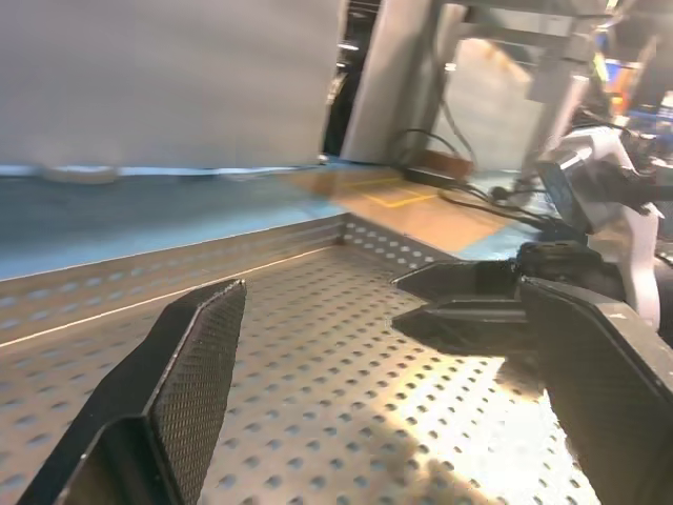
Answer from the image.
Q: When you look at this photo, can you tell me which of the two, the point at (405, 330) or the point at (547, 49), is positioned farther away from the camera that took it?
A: The point at (547, 49).
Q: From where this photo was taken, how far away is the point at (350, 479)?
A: Approximately 7.8 inches.
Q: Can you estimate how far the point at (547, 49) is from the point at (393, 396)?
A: Approximately 34.1 inches.
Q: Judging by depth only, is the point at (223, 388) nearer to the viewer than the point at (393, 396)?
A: Yes.
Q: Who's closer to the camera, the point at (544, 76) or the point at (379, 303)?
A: The point at (379, 303).
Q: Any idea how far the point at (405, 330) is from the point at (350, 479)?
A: Approximately 3.0 inches.
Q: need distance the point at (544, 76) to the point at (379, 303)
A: Approximately 29.1 inches.
